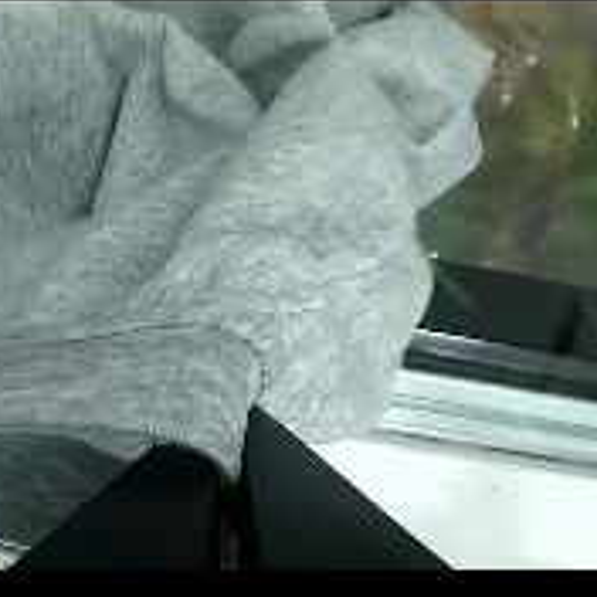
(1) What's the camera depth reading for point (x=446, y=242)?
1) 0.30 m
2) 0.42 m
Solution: 2
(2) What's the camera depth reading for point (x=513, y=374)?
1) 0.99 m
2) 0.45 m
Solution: 2
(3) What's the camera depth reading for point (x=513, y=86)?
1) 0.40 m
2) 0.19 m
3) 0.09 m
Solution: 1
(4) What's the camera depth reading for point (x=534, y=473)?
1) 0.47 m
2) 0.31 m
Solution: 1
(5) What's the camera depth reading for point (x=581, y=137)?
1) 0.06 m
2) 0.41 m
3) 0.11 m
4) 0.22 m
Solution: 2
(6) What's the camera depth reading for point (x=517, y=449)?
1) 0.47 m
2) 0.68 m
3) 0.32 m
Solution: 1
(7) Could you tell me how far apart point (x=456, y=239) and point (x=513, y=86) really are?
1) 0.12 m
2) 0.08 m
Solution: 2
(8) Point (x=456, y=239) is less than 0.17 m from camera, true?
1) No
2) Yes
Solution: 1
